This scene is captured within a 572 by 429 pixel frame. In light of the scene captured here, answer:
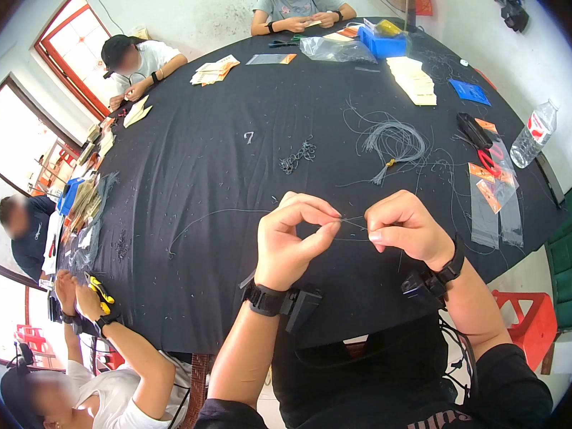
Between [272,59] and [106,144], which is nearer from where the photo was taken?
[272,59]

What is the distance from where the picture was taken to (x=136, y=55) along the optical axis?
0.69 metres

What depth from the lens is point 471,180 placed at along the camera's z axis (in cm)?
31.8

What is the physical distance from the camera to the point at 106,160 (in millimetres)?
650

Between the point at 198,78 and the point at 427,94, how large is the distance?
2.553 ft

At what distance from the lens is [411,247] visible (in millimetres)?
194

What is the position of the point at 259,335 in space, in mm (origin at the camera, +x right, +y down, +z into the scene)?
(-32, 153, 244)

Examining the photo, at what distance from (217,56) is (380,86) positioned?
0.73 meters

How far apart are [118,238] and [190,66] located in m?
0.86

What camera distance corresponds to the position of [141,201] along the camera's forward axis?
1.578 feet

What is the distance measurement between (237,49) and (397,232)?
99.1 cm

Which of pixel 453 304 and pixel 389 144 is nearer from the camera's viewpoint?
pixel 453 304

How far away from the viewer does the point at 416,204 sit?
0.21m

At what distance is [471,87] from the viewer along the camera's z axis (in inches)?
16.33

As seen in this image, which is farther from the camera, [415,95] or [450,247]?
[415,95]

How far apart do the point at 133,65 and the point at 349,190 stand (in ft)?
3.99

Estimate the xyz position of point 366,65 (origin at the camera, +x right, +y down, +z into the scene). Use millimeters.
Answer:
(243, -444, 506)

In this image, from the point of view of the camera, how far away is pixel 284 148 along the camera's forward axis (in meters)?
0.44

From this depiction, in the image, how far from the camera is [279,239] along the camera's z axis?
240 millimetres

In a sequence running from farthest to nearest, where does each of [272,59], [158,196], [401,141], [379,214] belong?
[272,59] > [158,196] > [401,141] > [379,214]

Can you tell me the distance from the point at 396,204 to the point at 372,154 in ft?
0.68

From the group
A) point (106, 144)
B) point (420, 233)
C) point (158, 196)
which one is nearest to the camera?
point (420, 233)

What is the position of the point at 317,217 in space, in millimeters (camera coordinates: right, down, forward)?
(34, 3, 234)
